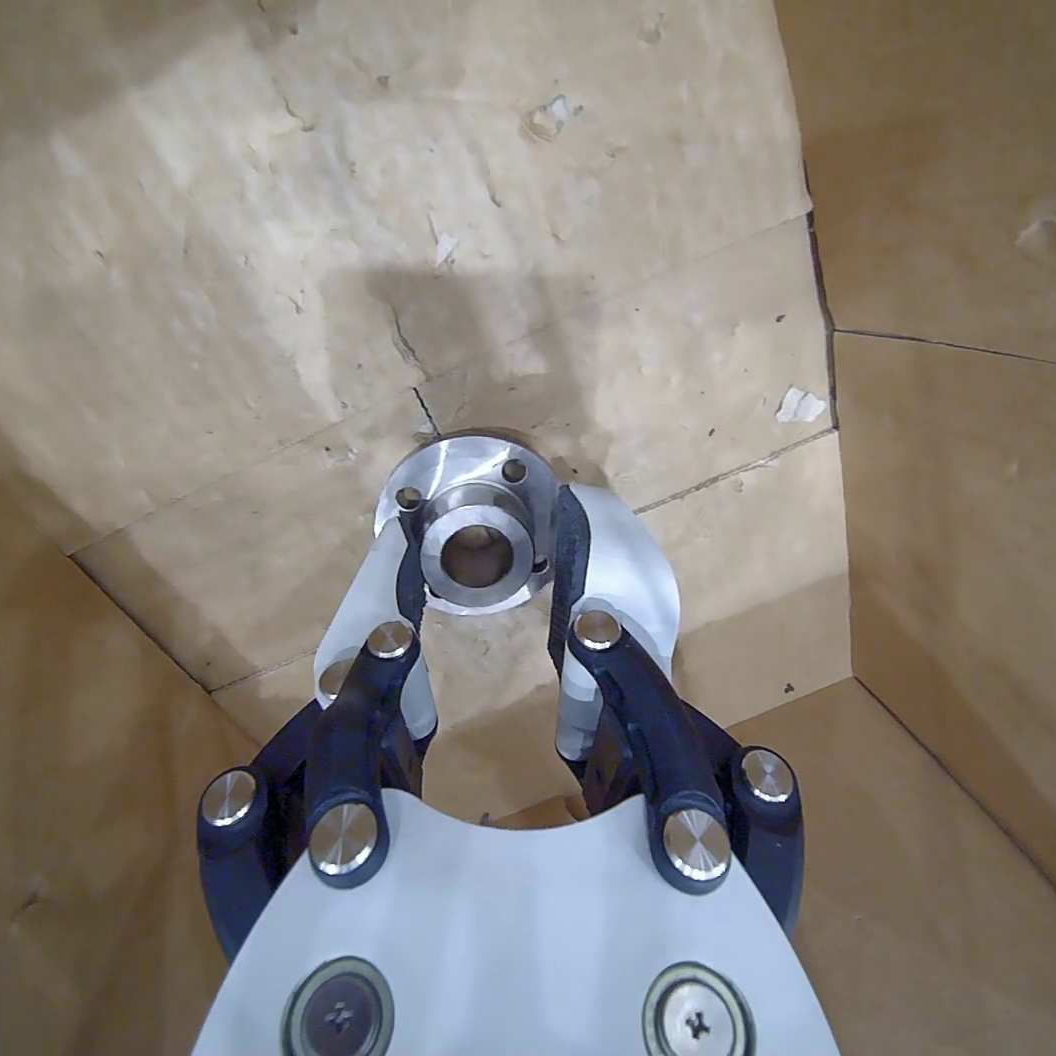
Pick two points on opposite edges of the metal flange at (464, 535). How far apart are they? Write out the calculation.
Physical size ≈ 4.9 cm
Endpoints: (459, 614), (471, 434)
Apparent size = sqrt((471 - 459)^2 + (614 - 434)^2) = 180 px
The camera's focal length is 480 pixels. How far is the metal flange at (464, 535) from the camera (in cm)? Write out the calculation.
Distance = focal length * physical size / apparent size = 480 * 4.9 / 180 = 13.1 cm
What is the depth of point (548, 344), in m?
0.122
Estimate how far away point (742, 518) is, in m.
0.153
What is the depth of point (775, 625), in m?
0.176
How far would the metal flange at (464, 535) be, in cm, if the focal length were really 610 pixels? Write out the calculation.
Distance = focal length * physical size / apparent size = 610 * 4.9 / 180 = 16.6 cm
